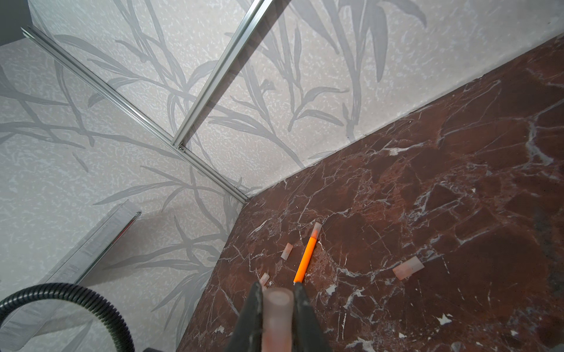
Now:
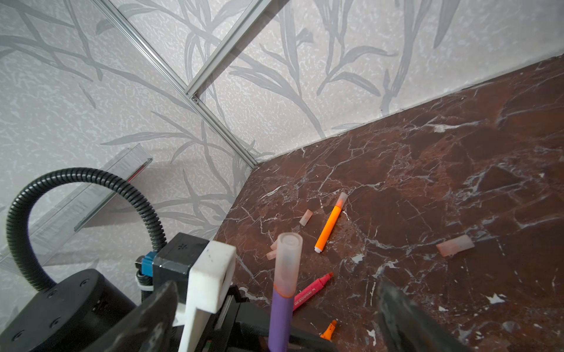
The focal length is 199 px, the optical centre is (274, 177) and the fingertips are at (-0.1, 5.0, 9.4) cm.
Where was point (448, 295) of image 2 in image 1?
[406, 320]
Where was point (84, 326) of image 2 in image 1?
out of view
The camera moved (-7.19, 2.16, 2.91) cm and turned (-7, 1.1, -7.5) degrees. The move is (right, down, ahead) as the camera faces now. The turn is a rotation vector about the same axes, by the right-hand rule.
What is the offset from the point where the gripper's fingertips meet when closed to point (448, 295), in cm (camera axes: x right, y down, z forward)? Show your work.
In image 1: (406, 320)
Lens distortion: small
Corrected for the turn = (406, 320) rotated by (7, -1.1, 7.5) degrees = (374, 299)
Shift in x = 374 - 448 = -74 px
Pixels from centre = 374 - 274 = 100 px
Depth = (focal length * move right - pixels from centre * move ahead) / shift = (199 * (-7.19) - 100 * 2.91) / (-74) = (-1430.81 - 291) / (-74) = -1721.81 / (-74) = 23.3 cm
Right of the camera: about 20.6 cm
Down from the camera: about 13.1 cm
Offset = (right, down, depth) - fingertips = (20.6, 13.1, 23.3) - (-0.1, 5.0, 9.4) = (20.7, 8.1, 13.9) cm
Is that point where the fingertips would close? no
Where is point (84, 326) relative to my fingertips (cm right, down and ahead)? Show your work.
In image 1: out of view, so can't triangulate
Depth: about 13.6 cm
Right of the camera: about -13.1 cm
Down from the camera: about 9.6 cm
Offset = (right, down, depth) - fingertips = (-13.1, 9.6, 13.6) - (-0.1, 5.0, 9.4) = (-13.0, 4.6, 4.2) cm
Is that point where the fingertips would close? no
